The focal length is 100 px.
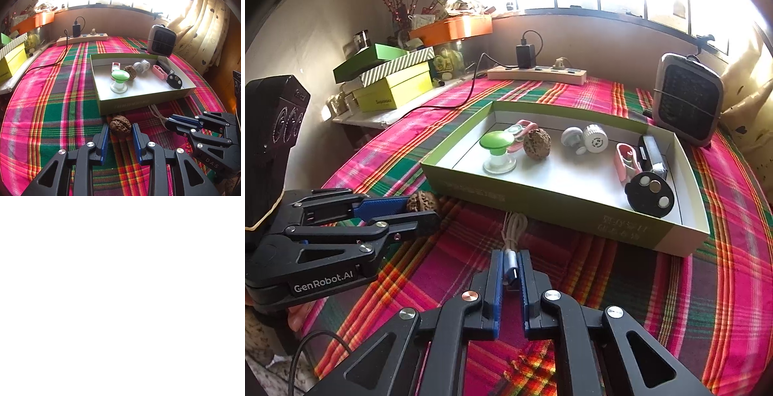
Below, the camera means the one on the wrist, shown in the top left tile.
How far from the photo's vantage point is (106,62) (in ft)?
0.755

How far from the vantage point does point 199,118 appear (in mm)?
112

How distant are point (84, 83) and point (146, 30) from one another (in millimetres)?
623

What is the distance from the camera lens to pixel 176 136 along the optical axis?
0.138m

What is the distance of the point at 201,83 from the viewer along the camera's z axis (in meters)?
0.294

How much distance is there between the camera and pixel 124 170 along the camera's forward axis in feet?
0.318

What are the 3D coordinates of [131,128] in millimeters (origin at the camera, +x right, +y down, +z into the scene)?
(14, 38, 115)

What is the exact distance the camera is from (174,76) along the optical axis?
8.65 inches

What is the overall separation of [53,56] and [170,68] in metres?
0.396

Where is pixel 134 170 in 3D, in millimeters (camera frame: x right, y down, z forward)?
(19, 94, 98)

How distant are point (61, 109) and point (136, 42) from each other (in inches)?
19.04

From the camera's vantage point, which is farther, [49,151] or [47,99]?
[47,99]

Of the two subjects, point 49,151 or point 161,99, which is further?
point 161,99

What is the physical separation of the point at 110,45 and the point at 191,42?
2.365 ft

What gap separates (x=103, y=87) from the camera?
7.21 inches

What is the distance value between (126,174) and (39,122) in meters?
0.158

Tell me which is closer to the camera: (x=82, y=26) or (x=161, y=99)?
(x=161, y=99)

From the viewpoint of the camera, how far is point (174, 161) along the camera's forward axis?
2.31 inches

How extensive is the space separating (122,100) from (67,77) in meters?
0.149

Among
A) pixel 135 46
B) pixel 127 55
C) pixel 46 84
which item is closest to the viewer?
pixel 46 84

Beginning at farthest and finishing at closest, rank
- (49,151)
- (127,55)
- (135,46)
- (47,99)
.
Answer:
1. (135,46)
2. (127,55)
3. (47,99)
4. (49,151)

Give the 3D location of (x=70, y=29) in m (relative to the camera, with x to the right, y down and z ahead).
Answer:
(-0.317, -0.437, 0.435)

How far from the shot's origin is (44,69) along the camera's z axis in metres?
0.208
